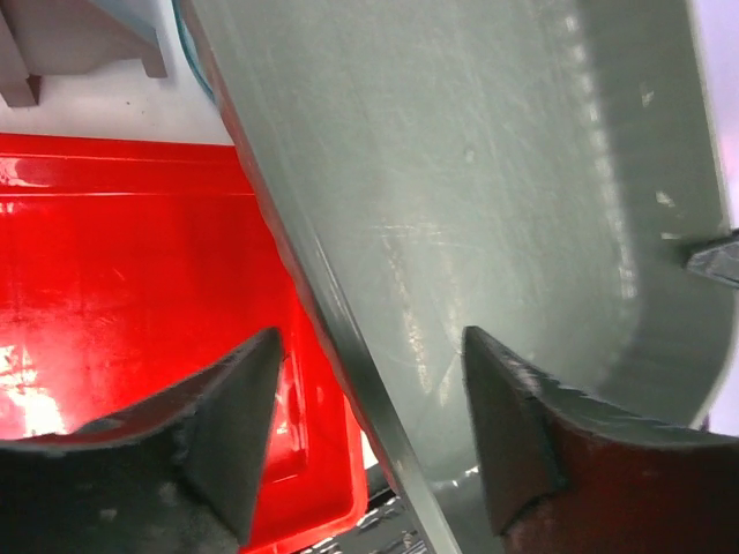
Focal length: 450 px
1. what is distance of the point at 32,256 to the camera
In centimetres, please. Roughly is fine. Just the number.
31
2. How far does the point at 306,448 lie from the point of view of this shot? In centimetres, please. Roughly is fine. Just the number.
40
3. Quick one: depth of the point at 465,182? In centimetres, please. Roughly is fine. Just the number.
23
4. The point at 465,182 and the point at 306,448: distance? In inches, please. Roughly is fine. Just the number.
11
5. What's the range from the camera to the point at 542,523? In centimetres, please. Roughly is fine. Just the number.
8
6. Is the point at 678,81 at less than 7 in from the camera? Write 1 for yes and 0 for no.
0
